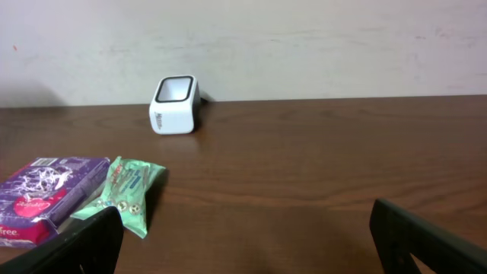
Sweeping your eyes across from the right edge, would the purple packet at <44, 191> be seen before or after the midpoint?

after

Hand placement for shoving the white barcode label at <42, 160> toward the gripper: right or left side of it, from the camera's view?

left

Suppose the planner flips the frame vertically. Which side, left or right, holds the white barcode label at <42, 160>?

left

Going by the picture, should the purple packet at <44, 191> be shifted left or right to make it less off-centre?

right

